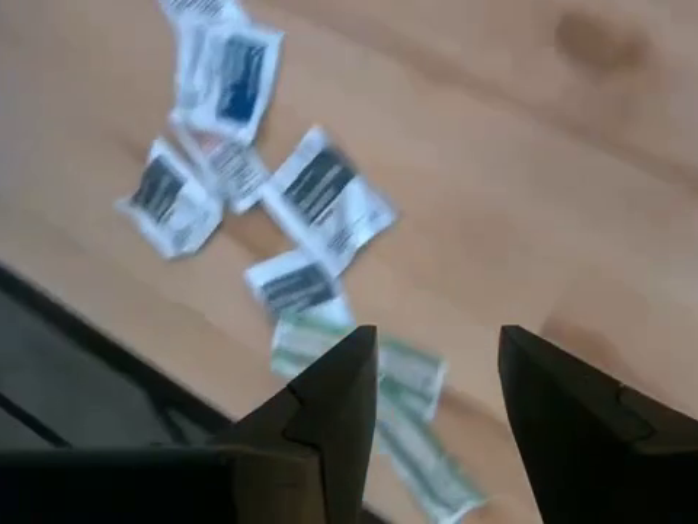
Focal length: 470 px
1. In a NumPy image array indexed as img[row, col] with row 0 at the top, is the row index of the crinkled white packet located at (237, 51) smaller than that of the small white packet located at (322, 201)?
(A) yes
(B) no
A
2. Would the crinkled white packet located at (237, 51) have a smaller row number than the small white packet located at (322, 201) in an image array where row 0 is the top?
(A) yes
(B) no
A
